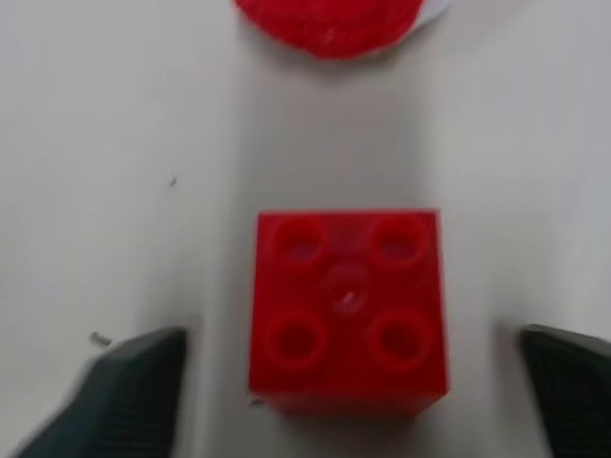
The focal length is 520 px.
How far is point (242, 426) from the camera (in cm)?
10.2
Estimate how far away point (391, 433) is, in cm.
9.9
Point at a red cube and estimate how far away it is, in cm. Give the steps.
Position in the image: (346, 342)
Opposite edges: (253, 313), (443, 313)
Span in the image = 443 - 253 = 190 px
Real span ~ 3.0 cm
Depth = focal length * real span / span in the image = 520 * 3.0 / 190 = 8.2 cm
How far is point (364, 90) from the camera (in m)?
0.125
